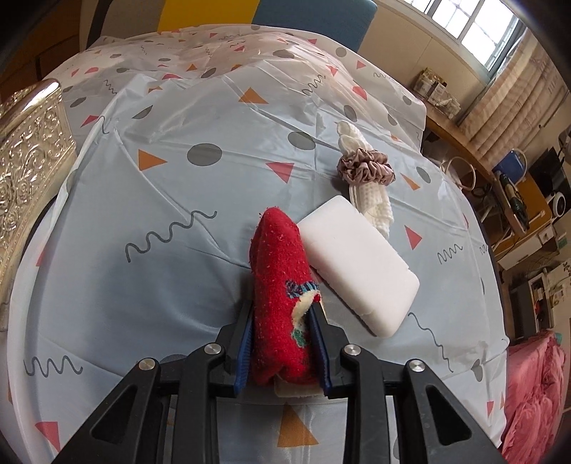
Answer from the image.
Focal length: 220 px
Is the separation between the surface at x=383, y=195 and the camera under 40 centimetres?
Yes.

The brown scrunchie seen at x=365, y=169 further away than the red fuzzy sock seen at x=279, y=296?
Yes.

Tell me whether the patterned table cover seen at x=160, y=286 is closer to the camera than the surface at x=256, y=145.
Yes.

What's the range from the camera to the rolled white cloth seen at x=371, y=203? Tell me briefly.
Roughly 17.0 centimetres.

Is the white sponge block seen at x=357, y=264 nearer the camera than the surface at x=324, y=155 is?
Yes.

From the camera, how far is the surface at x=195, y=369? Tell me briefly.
Depth: 6.5 centimetres.

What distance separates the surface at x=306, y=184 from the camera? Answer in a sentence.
The surface at x=306, y=184 sits about 18.4 centimetres away.

